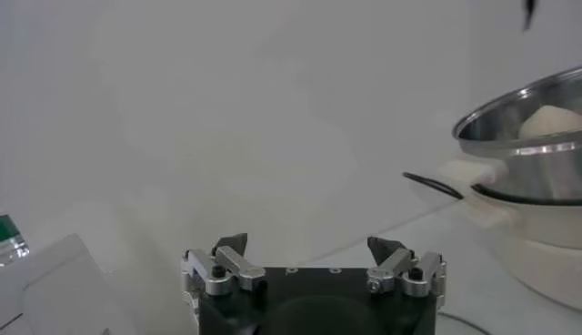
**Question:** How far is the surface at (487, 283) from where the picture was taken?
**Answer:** 44.3 centimeters.

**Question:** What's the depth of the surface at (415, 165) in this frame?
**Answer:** 66.4 centimeters.

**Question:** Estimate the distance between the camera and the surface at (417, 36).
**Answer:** 60.3 centimeters.

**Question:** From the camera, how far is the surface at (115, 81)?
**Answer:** 63.0 centimeters.

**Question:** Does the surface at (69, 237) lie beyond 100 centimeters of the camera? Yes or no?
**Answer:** No.

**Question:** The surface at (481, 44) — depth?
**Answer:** 60.5 centimeters.

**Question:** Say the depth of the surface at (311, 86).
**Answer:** 62.7 centimeters.

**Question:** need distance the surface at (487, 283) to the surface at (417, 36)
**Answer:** 46.8 centimeters.

